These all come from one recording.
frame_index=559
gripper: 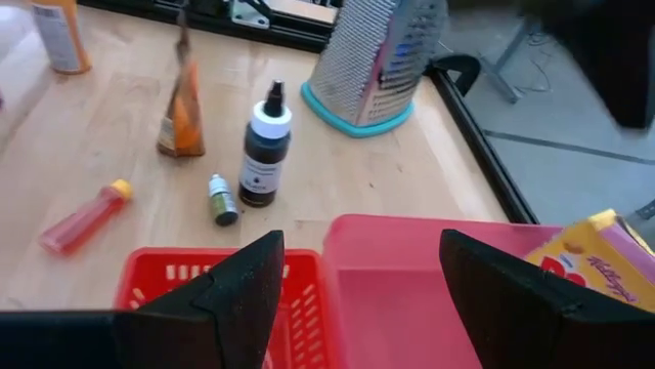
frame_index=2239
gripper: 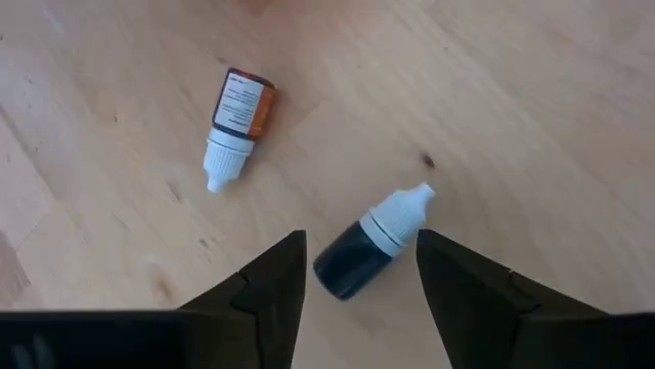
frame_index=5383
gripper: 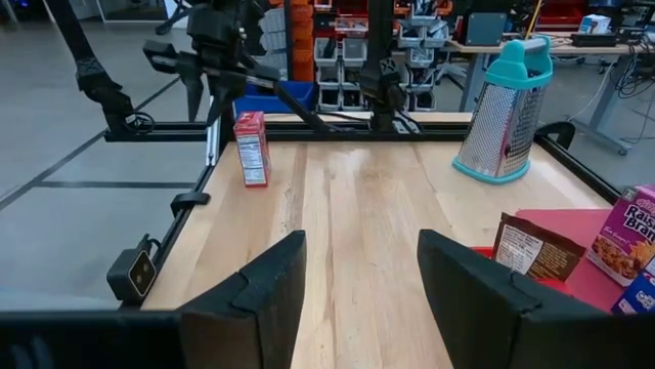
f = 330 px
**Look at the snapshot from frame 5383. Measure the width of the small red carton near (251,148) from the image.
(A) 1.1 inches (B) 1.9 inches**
(B)

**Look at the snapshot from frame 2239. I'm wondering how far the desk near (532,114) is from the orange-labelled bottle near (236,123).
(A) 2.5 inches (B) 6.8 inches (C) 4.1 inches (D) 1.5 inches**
(C)

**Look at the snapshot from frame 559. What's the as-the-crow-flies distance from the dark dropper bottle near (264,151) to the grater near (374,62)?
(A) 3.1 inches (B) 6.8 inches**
(B)

